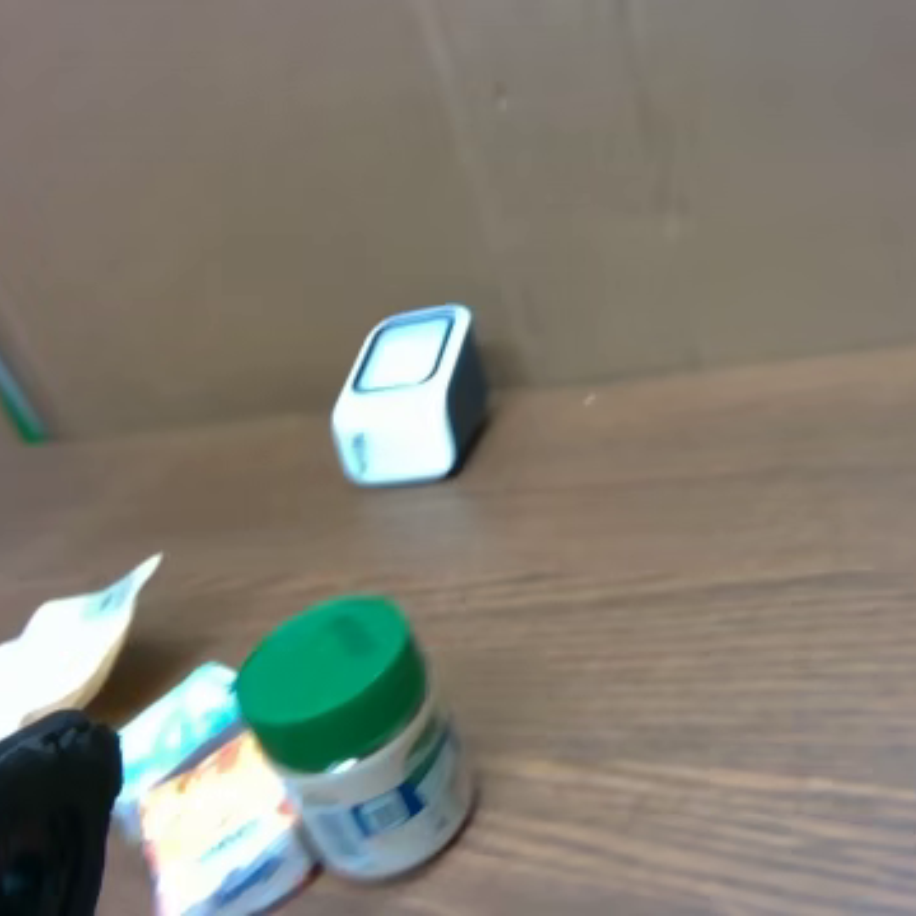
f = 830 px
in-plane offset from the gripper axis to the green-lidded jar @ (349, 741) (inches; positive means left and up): 2.5, -5.0
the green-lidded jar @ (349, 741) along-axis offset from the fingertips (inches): 5.3
